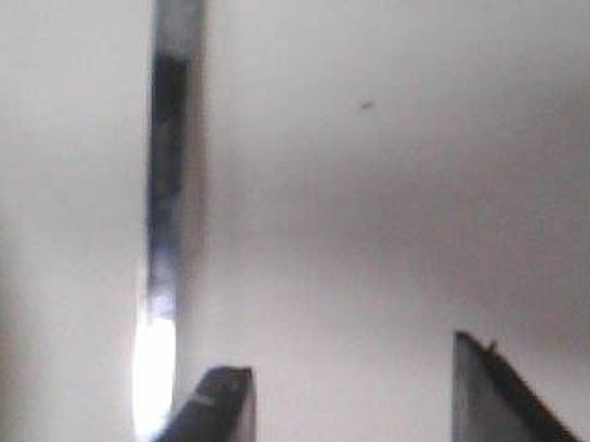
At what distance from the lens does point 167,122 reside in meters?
0.183

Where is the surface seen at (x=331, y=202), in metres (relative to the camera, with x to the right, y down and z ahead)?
(0.008, -0.004, 0.184)

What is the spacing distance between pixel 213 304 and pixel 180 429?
94 mm

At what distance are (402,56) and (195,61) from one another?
41 millimetres

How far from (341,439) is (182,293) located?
45 millimetres

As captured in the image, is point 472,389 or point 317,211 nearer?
point 472,389

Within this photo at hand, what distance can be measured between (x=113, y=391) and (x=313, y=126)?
0.070 metres

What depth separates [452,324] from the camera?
7.30 inches

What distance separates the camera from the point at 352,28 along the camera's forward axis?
0.581 ft

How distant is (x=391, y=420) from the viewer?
190mm

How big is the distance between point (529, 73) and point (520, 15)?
11mm

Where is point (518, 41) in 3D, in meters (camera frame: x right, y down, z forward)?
(0.043, -0.035, 0.174)

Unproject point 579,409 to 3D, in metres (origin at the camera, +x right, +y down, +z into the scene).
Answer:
(0.058, 0.038, 0.186)

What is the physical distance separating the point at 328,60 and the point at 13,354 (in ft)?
0.297

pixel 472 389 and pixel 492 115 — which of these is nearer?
pixel 472 389

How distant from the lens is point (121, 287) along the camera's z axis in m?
0.192

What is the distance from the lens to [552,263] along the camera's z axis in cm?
18.1

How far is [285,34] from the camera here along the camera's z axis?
179mm

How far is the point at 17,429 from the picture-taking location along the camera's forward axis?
20.0cm

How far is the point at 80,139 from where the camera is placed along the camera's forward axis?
0.614 ft
